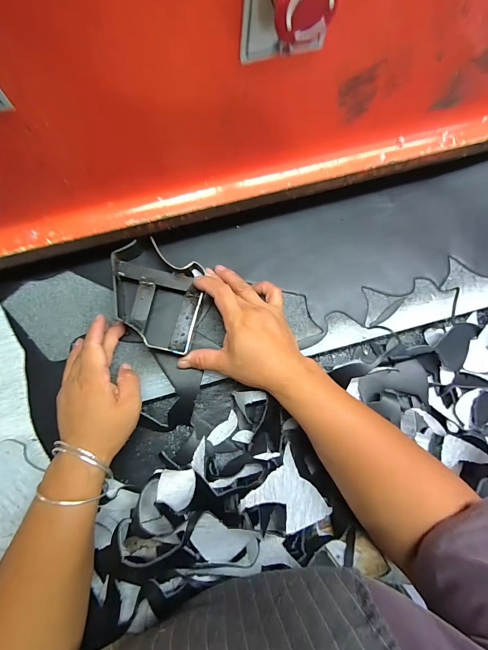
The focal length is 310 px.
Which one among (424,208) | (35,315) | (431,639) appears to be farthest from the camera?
(424,208)

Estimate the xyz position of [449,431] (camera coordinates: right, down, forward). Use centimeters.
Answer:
(24.2, 12.6, 38.1)

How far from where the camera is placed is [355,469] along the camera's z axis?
293 mm

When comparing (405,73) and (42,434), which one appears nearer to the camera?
(405,73)

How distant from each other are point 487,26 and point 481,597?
0.41 metres

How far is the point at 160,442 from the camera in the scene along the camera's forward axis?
0.37 meters

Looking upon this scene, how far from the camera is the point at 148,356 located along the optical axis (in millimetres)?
359

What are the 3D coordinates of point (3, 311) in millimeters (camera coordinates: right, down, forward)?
(-284, -16, 348)

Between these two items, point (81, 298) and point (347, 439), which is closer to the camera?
point (347, 439)

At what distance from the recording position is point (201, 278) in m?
0.33

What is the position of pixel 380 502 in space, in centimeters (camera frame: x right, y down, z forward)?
(12.0, 15.8, 28.1)

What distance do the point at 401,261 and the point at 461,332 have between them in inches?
4.50

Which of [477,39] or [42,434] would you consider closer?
[477,39]

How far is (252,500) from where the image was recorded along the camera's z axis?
278 mm

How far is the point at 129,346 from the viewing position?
35.8 centimetres

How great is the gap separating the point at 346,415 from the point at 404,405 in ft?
0.47

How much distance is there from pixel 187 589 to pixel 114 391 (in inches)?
7.50

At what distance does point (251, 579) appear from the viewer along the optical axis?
23.6 centimetres

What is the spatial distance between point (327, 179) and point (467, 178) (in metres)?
0.23

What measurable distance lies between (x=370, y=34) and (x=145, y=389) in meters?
0.38

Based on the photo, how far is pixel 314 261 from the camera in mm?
400

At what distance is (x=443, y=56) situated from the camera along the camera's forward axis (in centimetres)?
26.3

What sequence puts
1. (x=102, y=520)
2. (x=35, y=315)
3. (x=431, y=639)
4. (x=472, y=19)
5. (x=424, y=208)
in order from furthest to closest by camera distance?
(x=424, y=208)
(x=35, y=315)
(x=102, y=520)
(x=472, y=19)
(x=431, y=639)
